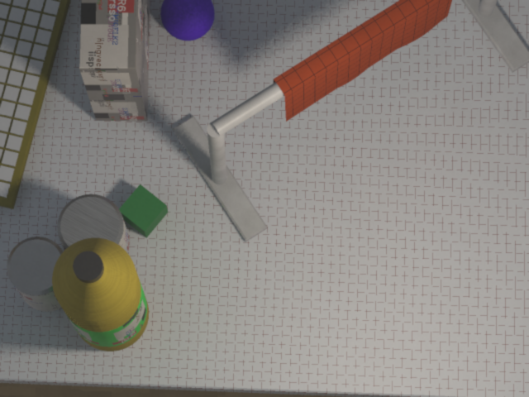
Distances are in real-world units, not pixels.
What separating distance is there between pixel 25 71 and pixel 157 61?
0.157 m

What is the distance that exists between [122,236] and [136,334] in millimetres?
119

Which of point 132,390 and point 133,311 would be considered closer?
point 133,311

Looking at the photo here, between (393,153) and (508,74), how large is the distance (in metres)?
0.168

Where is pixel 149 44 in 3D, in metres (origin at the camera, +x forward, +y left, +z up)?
(2.280, 0.138, 0.184)

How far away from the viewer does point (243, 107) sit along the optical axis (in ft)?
6.592

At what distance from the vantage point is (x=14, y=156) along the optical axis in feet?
7.325

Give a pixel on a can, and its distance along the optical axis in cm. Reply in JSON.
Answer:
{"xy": [35, 271], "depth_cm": 209.7}

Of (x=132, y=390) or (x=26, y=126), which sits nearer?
(x=26, y=126)

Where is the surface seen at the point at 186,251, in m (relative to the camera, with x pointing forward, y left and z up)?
(2.227, 0.091, -0.061)

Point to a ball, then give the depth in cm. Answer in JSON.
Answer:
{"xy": [188, 18], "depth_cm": 222.4}

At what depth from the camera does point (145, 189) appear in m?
2.202

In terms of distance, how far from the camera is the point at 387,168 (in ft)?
7.378

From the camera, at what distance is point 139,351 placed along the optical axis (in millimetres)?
2202

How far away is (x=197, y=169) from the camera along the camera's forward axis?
88.39 inches

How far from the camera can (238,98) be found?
226.6 centimetres

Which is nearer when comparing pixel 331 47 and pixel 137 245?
pixel 331 47

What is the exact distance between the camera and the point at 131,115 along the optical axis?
223.4 cm

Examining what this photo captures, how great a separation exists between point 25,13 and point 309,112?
1.176ft
